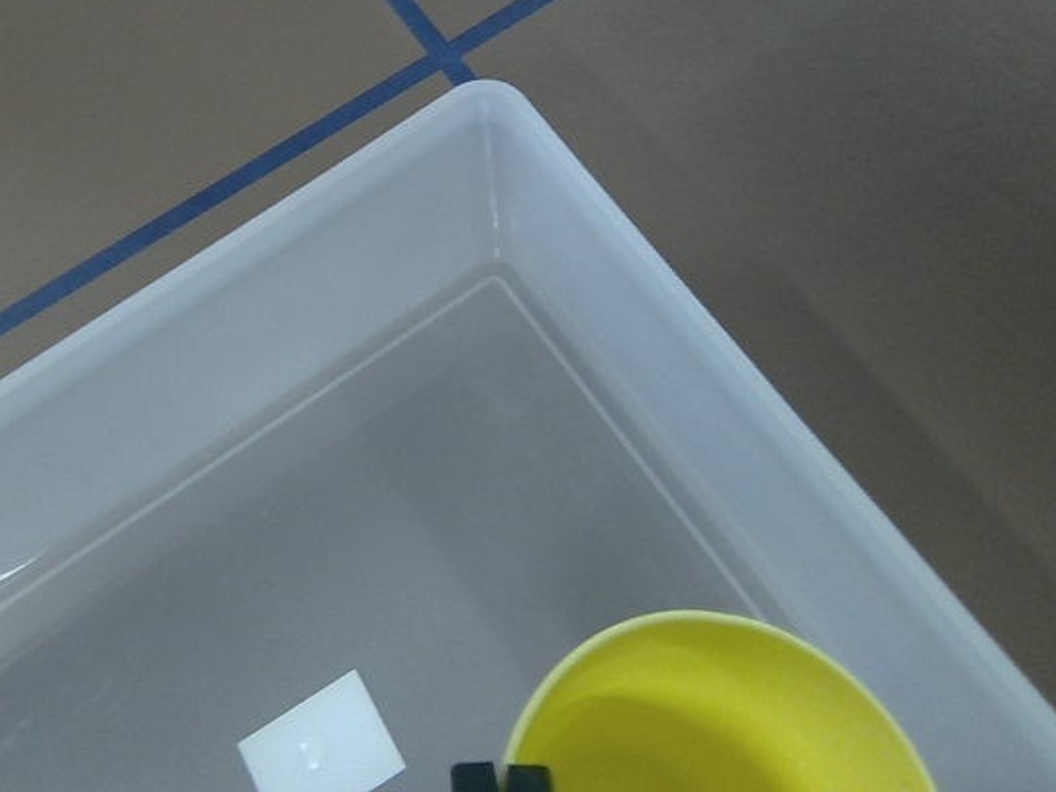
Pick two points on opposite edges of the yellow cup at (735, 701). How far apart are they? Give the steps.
Actual size ≈ 7.4 cm
Edges: (529, 701), (878, 701)
Size in pixels = 878 - 529 = 349 px
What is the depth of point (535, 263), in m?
0.337
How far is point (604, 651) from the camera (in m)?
0.198
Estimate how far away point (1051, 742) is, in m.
0.195
